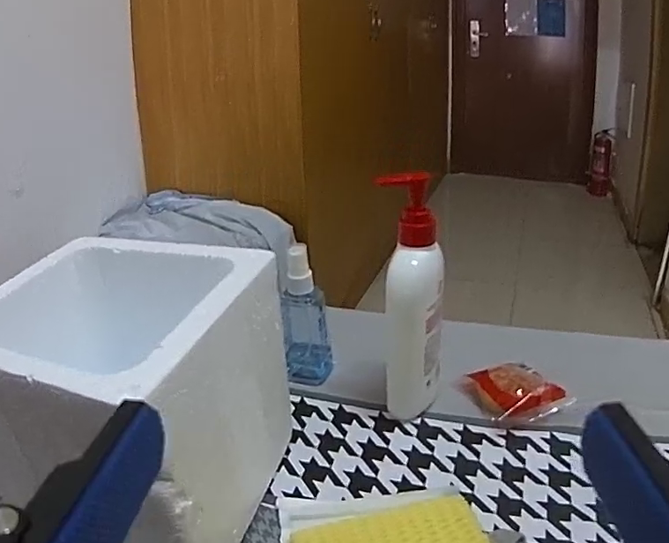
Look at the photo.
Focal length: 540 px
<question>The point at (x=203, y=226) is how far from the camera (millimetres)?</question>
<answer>Roughly 1532 mm.</answer>
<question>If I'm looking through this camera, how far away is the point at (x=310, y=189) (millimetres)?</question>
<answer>Roughly 1608 mm.</answer>
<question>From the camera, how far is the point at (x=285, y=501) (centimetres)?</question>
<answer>Roughly 35.9 cm.</answer>
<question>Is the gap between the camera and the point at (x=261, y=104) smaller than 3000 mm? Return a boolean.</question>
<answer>True</answer>
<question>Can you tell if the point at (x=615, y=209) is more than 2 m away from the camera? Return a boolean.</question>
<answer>True</answer>
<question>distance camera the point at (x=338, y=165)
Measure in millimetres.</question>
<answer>Roughly 1800 mm.</answer>
